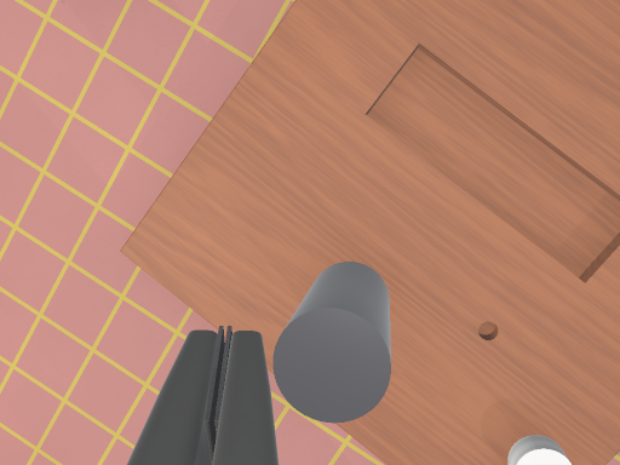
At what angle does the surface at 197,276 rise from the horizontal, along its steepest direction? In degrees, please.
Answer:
0
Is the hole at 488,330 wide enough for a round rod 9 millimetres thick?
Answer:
No
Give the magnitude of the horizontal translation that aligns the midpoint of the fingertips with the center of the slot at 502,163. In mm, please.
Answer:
65
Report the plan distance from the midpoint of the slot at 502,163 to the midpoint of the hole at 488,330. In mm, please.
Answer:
47
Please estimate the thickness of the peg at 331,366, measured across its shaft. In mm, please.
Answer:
23
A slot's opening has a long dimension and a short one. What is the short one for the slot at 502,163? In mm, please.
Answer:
24
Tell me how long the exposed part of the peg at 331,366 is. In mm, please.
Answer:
54
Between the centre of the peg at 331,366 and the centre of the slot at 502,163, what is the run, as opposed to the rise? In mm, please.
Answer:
58
